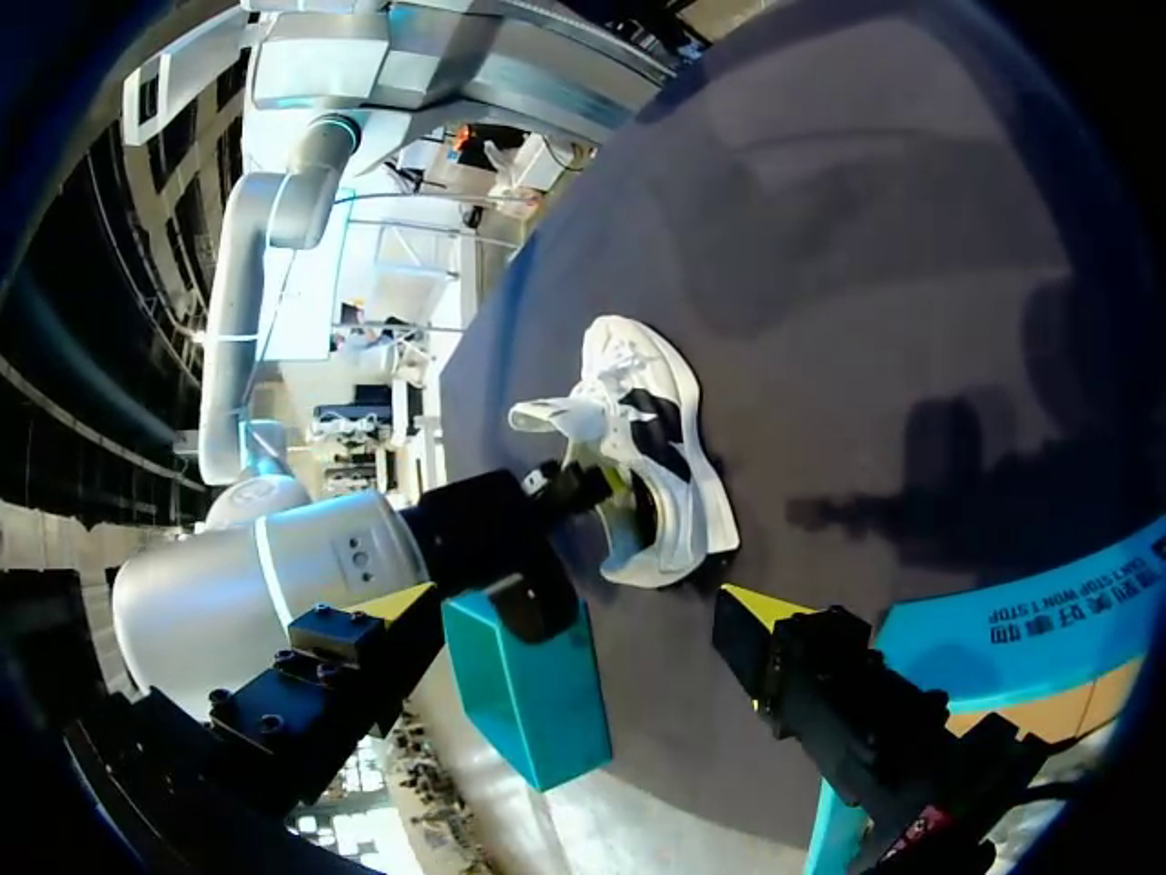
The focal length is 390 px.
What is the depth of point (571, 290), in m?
0.544
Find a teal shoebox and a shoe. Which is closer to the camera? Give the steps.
Teal shoebox: pixel (532, 697), depth ≈ 44.3 cm
Shoe: pixel (629, 414), depth ≈ 33.0 cm
Comparison: 33.0 < 44.3
Closer: shoe
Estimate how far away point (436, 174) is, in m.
2.335
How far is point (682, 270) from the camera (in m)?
0.371
